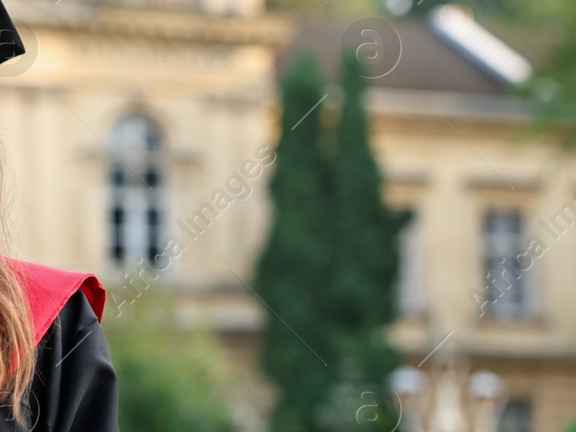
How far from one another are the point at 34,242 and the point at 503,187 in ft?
37.2

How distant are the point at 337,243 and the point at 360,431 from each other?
4544 mm

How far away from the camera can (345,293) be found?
27.1 m

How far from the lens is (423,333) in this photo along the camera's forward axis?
105 ft

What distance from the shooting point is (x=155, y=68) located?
2854 centimetres

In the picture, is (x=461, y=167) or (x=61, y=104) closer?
(x=61, y=104)

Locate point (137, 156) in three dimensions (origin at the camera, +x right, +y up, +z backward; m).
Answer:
(-2.71, 1.08, -28.74)

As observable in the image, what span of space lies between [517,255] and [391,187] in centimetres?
323

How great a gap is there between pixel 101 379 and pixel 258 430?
24.5m

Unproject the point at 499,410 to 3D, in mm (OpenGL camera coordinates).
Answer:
(4237, -3912, -32506)

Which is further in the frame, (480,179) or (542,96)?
(480,179)

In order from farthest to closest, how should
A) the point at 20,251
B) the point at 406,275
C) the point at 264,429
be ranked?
the point at 406,275, the point at 264,429, the point at 20,251

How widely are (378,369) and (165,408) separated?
786 cm

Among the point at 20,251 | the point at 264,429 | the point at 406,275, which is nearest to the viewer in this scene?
the point at 20,251

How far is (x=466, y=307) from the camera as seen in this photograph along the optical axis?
32.9 metres

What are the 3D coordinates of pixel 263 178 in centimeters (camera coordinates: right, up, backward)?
(-45, 66, -2866)

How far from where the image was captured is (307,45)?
3478 centimetres

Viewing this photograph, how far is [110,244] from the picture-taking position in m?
28.3

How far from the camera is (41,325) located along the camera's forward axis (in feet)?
8.78

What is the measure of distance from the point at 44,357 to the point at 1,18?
2.00 ft

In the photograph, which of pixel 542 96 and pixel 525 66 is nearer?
pixel 542 96

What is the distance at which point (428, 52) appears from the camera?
35.4 meters

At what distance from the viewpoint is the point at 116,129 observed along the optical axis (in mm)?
28786
